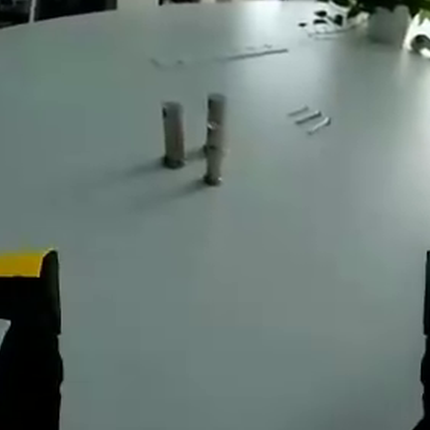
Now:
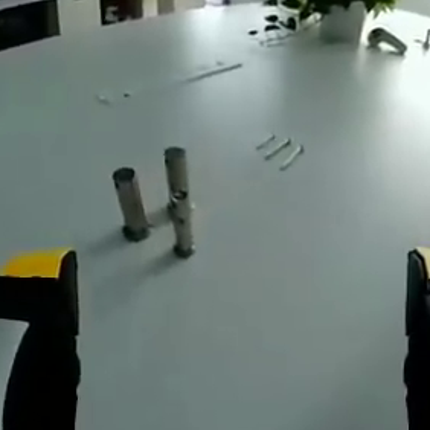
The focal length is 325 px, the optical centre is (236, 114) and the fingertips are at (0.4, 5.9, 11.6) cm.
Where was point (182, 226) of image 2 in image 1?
[214, 154]
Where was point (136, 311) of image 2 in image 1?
[161, 222]
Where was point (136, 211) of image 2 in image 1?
[177, 144]
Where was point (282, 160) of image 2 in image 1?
[311, 127]
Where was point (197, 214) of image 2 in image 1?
[229, 158]
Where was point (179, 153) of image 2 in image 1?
[220, 99]
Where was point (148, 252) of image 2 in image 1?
[181, 178]
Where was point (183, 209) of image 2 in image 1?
[217, 138]
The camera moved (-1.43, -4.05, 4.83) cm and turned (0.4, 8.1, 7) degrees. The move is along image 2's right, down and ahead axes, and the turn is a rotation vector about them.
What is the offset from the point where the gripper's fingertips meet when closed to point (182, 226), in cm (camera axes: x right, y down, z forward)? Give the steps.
In image 1: (214, 154)
Lens distortion: too large to triangulate
Estimated depth ≈ 22.9 cm
Right of the camera ≈ -4.0 cm
Down from the camera ≈ 8.3 cm
From the fingertips = (right, down, depth) - fingertips = (-4.0, 8.3, 22.9) - (0.4, 5.9, 11.6) = (-4.4, 2.4, 11.3) cm
Between the fingers? no
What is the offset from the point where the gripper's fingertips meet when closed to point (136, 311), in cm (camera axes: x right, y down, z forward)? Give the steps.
In image 1: (161, 222)
Lens distortion: too large to triangulate
Estimated depth ≈ 19.4 cm
Right of the camera ≈ -7.2 cm
Down from the camera ≈ 14.2 cm
From the fingertips = (right, down, depth) - fingertips = (-7.2, 14.2, 19.4) - (0.4, 5.9, 11.6) = (-7.6, 8.3, 7.8) cm
Between the fingers? no
